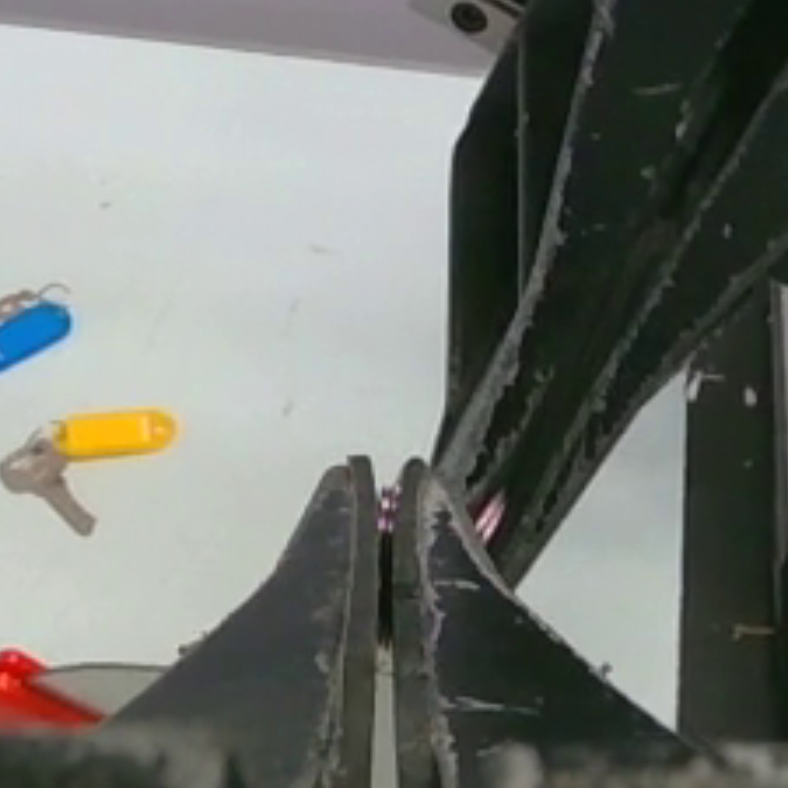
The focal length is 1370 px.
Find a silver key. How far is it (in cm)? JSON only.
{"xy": [33, 471], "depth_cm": 54.1}
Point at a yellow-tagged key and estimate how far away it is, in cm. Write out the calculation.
Pixel: (96, 436)
Edges: (55, 440), (177, 429)
Apparent size = √((177 - 55)² + (440 - 429)²) = 122 px
True size ≈ 4.9 cm
Distance from the camera = focal length · true size / apparent size = 1370 · 4.9 / 122 = 55.0 cm
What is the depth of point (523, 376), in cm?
16.3
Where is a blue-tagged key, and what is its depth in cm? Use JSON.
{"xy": [26, 323], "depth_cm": 60.1}
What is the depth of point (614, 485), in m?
0.55
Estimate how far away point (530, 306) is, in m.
0.16
